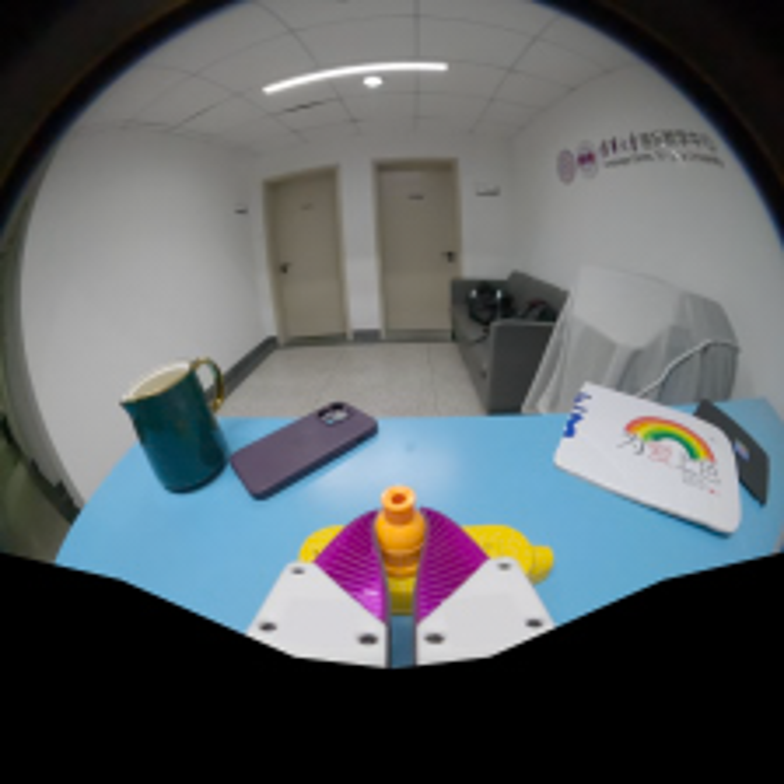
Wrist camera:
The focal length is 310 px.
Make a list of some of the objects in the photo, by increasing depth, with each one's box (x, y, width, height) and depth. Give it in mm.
green ceramic pitcher: [119, 357, 109, 137]; 238 mm
purple smartphone: [231, 402, 147, 98]; 281 mm
gray sofa: [452, 273, 115, 140]; 1562 mm
black bag: [518, 301, 38, 21]; 1863 mm
black bag: [469, 284, 45, 42]; 2385 mm
beige door: [266, 172, 80, 168]; 2952 mm
beige door: [378, 161, 80, 168]; 3009 mm

